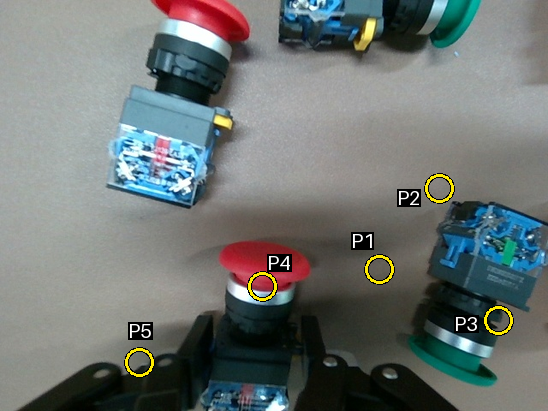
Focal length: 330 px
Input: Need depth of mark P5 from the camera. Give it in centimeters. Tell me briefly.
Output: Approximately 16 cm.
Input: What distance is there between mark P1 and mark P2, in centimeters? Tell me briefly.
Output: It comes to 5 cm.
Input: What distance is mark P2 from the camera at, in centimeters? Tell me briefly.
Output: Looks like 17 cm.
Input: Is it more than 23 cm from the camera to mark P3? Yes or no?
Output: no
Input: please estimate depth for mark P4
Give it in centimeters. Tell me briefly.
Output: Close to 14 cm.
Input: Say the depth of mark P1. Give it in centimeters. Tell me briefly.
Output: Approximately 17 cm.
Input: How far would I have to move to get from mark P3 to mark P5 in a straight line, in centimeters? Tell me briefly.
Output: Around 17 cm.
